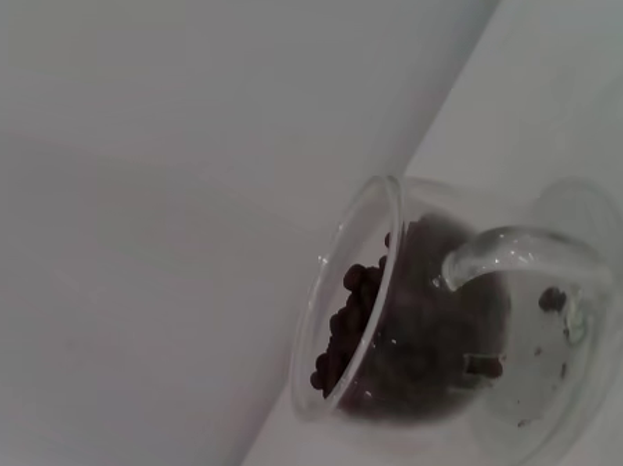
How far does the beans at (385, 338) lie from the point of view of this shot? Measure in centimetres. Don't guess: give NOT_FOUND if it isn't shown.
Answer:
24.4 centimetres
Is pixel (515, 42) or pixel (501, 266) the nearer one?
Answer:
Pixel (501, 266)
